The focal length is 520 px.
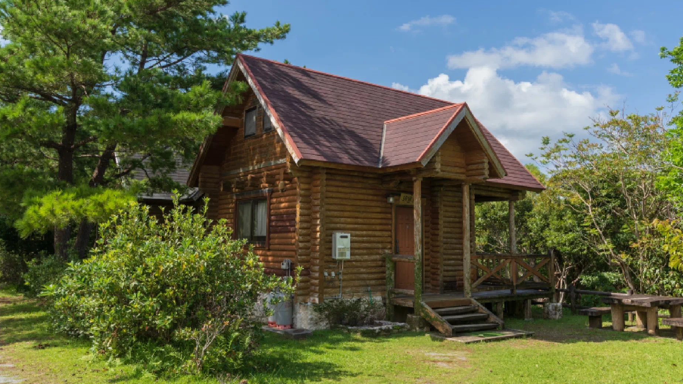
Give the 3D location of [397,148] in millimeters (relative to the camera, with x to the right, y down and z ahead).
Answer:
(1382, -1078, 12912)

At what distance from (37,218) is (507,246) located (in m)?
17.7

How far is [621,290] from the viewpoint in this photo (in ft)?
55.8

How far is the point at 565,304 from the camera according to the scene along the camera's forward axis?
1730 cm

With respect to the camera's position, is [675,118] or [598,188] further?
[675,118]

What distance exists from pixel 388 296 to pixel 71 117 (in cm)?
1007

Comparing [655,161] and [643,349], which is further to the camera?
[655,161]

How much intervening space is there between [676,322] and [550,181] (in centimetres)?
817

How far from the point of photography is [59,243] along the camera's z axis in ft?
51.7

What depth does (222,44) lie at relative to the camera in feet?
54.2

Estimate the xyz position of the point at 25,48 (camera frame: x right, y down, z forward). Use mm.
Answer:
(-7691, -3499, 12669)

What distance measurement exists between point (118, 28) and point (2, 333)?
9.44m

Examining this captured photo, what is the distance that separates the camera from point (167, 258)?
7785 millimetres

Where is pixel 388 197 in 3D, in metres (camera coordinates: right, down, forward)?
(1.21, 0.15, 13.50)

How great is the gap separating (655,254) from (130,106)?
1531 cm

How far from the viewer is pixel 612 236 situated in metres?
16.9

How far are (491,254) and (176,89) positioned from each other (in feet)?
33.9

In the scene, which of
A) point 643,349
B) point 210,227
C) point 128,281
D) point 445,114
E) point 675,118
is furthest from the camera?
point 675,118

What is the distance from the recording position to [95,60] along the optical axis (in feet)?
44.8

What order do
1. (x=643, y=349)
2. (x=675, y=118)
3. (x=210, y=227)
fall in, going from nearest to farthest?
(x=643, y=349), (x=210, y=227), (x=675, y=118)

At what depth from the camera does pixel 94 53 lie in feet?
43.5

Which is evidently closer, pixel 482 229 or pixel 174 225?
pixel 174 225

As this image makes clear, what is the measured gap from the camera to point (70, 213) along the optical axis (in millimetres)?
11369
